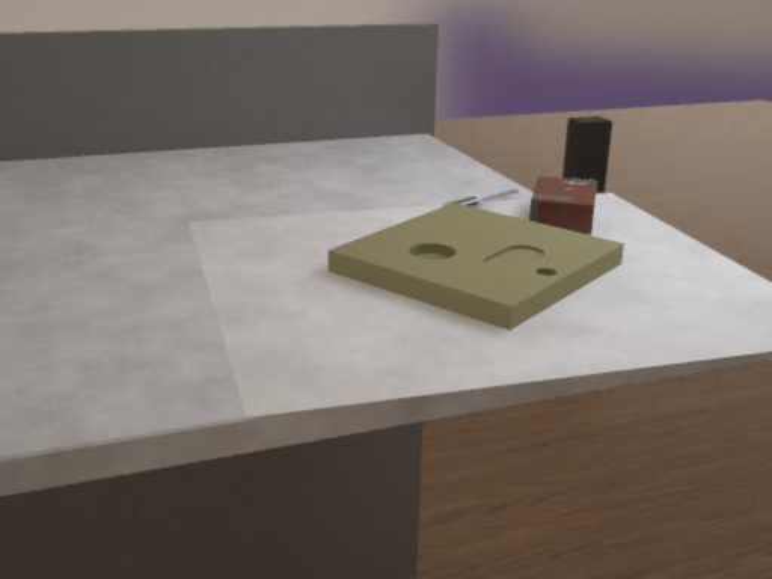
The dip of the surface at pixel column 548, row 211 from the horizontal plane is 90°.
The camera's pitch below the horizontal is 22°.
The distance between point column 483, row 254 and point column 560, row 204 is 0.16m.
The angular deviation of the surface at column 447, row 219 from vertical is 90°.
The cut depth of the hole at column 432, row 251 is 0.01m.
